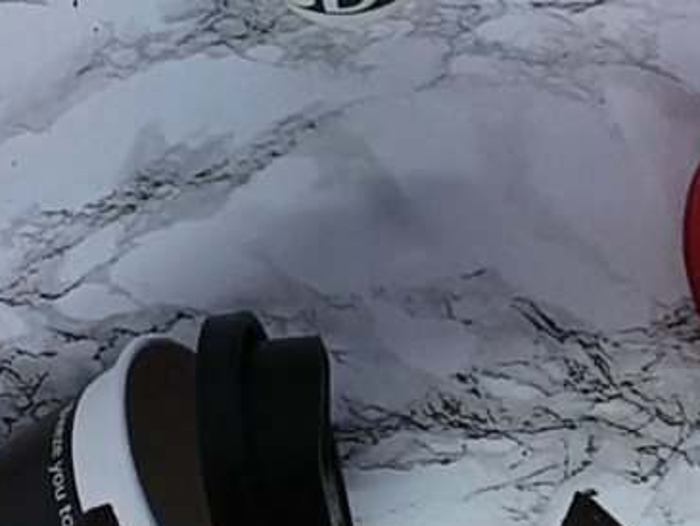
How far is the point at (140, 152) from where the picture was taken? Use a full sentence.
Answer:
In camera coordinates, the point at (140, 152) has a depth of 222 millimetres.
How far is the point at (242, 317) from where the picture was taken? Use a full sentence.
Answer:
In camera coordinates, the point at (242, 317) has a depth of 151 millimetres.
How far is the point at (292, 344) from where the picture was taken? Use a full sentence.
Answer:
In camera coordinates, the point at (292, 344) has a depth of 150 millimetres.
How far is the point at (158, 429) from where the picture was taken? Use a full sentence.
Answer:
In camera coordinates, the point at (158, 429) has a depth of 130 millimetres.
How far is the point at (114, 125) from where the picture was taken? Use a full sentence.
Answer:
In camera coordinates, the point at (114, 125) has a depth of 224 millimetres.
